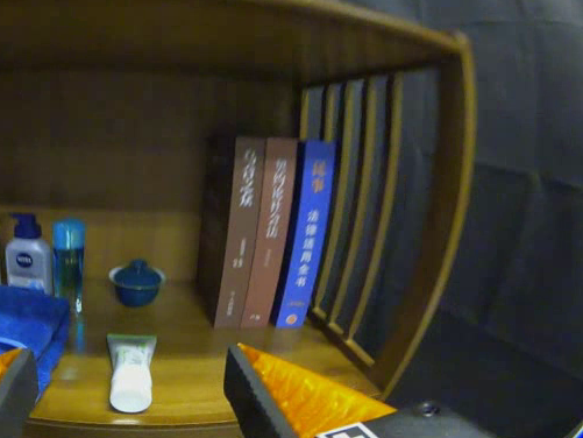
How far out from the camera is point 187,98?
0.520m

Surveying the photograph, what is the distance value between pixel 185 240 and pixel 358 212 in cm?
27.7

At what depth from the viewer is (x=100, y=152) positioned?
1.593 ft

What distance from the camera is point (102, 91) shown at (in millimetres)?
465

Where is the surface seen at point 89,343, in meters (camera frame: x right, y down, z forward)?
(-0.210, 0.164, 0.358)

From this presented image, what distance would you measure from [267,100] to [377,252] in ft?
1.047

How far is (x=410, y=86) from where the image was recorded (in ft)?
2.966

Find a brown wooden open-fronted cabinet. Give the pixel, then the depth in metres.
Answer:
(126, 16), 0.230 metres

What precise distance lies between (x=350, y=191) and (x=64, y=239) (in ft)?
1.173

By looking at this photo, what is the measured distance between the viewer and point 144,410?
28.0cm

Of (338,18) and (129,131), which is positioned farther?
(129,131)

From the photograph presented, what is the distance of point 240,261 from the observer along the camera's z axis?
442mm

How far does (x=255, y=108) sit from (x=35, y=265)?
1.349 ft

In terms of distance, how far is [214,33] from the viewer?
28.8 centimetres

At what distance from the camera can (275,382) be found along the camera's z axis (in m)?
0.121

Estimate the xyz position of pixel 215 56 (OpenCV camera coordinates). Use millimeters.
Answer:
(-72, -208, 388)

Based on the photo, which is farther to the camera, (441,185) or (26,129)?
(26,129)

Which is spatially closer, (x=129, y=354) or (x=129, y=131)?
(x=129, y=354)
